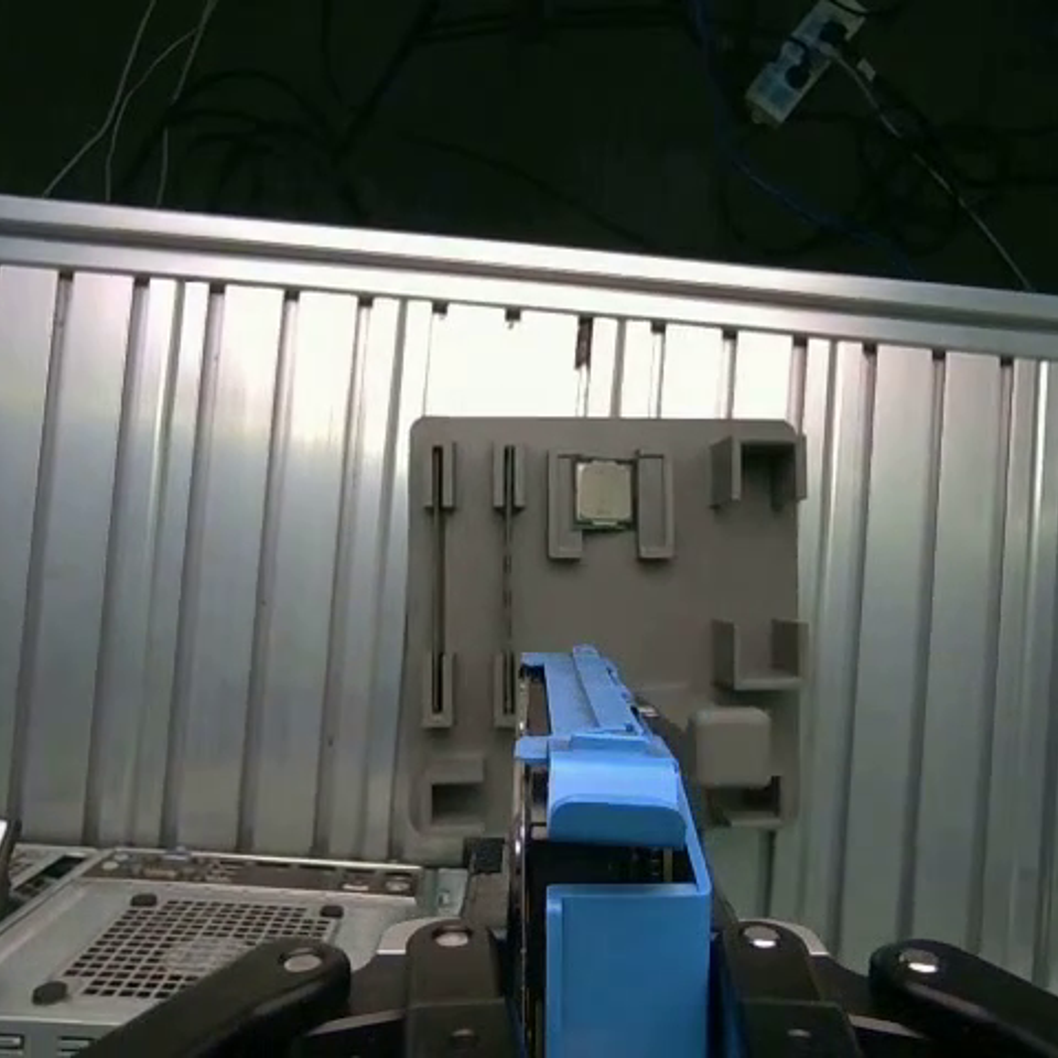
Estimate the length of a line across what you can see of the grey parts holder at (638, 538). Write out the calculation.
Real size ≈ 20.1 cm
Opposite edges: (406, 640), (805, 640)
Apparent size = 805 − 406 = 399 px
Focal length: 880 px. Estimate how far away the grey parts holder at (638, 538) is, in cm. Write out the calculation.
Depth = focal length × real size ÷ apparent size = 880 × 20.1 ÷ 399 = 44.3 cm
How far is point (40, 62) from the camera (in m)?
1.286
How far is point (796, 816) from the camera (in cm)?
44.5
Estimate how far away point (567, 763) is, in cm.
12.4
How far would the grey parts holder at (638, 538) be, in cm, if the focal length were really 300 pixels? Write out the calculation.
Depth = focal length × real size ÷ apparent size = 300 × 20.1 ÷ 399 = 15.1 cm
